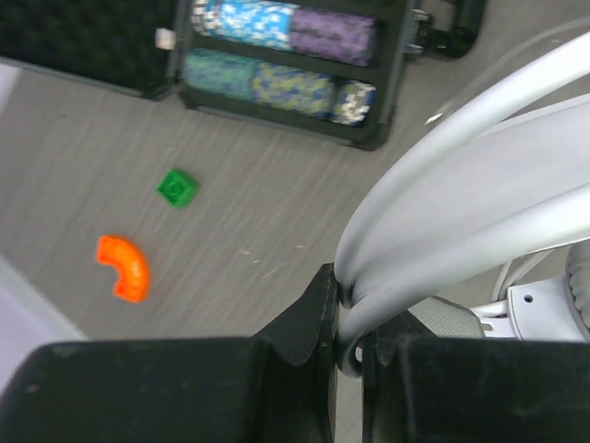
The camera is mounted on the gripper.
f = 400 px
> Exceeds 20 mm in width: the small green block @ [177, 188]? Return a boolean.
True
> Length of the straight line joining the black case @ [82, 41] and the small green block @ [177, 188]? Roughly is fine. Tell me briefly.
Somewhere around 159 mm.
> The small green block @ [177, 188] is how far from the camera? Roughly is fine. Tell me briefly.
About 439 mm from the camera.
